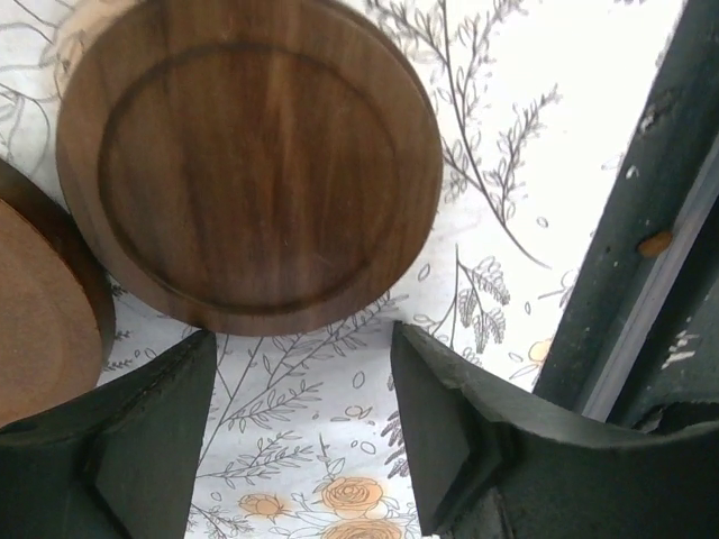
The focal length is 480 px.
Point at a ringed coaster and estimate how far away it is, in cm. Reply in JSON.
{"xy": [249, 163], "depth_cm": 11.0}
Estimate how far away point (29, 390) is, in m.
0.15
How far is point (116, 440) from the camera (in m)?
0.07
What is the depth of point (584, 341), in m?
0.18
